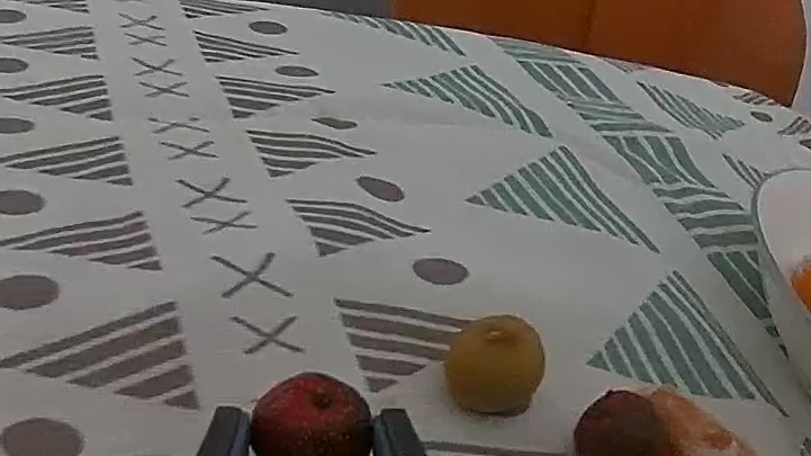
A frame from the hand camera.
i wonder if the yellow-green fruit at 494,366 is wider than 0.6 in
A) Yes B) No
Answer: A) Yes
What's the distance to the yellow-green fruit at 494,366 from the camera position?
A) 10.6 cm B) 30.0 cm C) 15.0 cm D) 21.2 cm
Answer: D) 21.2 cm
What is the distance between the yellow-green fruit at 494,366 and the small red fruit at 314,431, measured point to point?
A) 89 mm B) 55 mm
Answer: A) 89 mm
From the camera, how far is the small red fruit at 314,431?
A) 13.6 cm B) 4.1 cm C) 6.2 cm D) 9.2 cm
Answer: A) 13.6 cm
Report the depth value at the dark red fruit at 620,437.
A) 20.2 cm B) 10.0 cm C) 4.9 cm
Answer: A) 20.2 cm
